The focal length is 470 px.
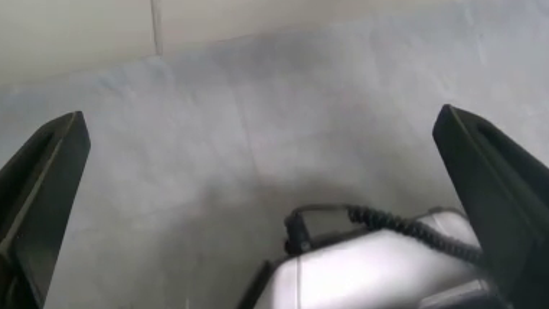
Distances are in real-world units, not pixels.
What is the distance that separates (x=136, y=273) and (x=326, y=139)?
37.4 cm

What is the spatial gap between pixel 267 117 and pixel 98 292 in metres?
0.38

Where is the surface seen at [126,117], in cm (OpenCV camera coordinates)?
(-23.6, -5.8, 72.1)

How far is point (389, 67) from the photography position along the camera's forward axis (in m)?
0.85

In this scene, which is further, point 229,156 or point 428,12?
point 428,12

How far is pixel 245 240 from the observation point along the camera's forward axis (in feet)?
2.44

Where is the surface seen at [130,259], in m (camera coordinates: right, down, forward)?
(-0.221, 0.159, 0.699)

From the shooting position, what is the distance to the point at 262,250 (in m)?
0.75

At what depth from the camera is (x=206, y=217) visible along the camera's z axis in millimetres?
735

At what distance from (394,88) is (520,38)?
0.29 meters

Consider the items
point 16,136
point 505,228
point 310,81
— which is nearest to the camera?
point 505,228

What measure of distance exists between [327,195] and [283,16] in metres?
0.30

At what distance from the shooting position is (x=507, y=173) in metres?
0.11

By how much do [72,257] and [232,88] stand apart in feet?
1.19

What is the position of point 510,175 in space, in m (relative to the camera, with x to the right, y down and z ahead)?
(0.054, 0.005, 0.112)

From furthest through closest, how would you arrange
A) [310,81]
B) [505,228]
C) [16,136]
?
[310,81]
[16,136]
[505,228]

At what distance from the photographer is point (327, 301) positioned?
508 mm

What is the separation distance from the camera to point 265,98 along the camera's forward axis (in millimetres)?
779

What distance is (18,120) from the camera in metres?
0.68

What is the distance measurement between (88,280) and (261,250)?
10.54 inches

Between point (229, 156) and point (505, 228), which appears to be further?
point (229, 156)

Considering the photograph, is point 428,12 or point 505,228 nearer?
point 505,228

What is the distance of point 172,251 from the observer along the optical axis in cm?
71.4
